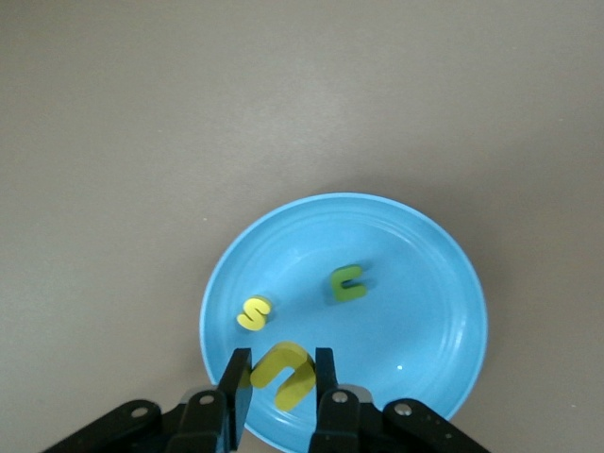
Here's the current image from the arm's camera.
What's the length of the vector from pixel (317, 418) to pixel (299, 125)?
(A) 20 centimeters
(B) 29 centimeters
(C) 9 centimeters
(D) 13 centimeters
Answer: (A) 20 centimeters
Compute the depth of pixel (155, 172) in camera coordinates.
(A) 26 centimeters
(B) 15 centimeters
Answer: (A) 26 centimeters
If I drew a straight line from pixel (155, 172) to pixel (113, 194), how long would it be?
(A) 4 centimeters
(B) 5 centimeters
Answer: (A) 4 centimeters
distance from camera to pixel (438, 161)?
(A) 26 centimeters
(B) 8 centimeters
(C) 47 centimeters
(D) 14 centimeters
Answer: (A) 26 centimeters
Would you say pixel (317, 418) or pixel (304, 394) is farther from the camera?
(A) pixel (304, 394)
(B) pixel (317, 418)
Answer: (A) pixel (304, 394)
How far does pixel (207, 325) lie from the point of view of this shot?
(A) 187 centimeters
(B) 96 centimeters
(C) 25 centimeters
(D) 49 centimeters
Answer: (C) 25 centimeters
